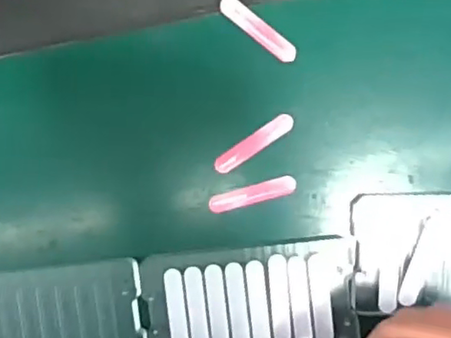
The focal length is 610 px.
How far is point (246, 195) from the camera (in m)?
0.355
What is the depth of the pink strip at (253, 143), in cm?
35.5
